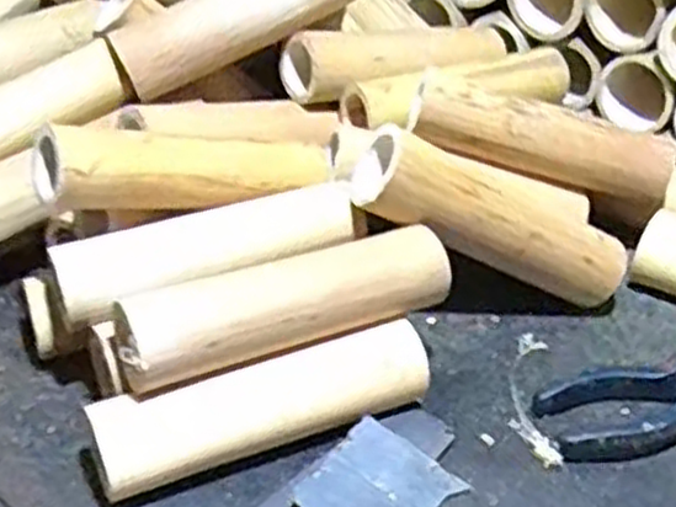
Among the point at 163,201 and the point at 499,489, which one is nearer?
the point at 499,489

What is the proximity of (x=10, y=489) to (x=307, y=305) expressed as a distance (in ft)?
0.584

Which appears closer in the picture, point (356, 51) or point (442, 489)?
point (442, 489)

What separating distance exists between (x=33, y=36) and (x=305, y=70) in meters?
0.197

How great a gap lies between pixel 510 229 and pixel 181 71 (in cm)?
24.8

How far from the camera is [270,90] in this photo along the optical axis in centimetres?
65.7

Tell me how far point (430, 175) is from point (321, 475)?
17.6 cm

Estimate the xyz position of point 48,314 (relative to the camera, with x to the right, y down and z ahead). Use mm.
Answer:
(-168, 35, 536)

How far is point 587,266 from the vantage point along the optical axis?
566mm

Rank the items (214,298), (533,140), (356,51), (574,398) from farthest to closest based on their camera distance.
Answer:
(356,51)
(533,140)
(574,398)
(214,298)

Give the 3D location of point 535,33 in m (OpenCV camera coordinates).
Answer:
(0.156, -0.174, 0.712)

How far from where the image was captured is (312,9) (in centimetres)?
63.7

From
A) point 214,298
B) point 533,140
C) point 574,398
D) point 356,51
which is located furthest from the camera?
point 356,51

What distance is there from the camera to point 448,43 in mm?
694

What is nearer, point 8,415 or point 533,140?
point 8,415

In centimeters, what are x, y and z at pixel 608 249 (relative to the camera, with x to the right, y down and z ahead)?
(17.4, -0.3, 57.7)

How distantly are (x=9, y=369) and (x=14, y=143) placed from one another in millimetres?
145

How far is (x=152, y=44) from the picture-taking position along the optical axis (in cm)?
61.2

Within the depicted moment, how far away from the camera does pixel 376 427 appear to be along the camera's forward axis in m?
0.493

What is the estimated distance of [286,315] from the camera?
47.9cm

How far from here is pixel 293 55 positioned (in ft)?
2.120

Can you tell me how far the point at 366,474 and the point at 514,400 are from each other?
111mm

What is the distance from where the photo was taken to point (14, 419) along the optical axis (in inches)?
20.17
